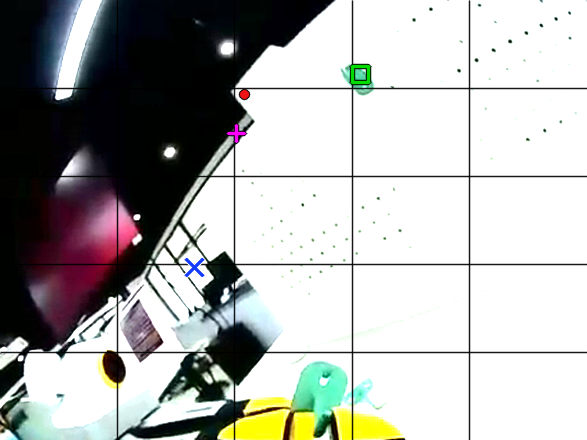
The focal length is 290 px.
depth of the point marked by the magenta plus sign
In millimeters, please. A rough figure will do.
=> Roughly 4124 mm
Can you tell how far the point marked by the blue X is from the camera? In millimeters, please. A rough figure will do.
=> Roughly 5305 mm
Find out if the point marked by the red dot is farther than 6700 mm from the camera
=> No
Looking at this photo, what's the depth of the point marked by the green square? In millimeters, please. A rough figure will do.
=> Roughly 316 mm
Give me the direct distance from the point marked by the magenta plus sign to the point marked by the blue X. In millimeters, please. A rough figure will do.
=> Roughly 2667 mm
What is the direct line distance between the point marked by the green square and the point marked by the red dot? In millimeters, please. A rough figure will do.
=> Roughly 2973 mm
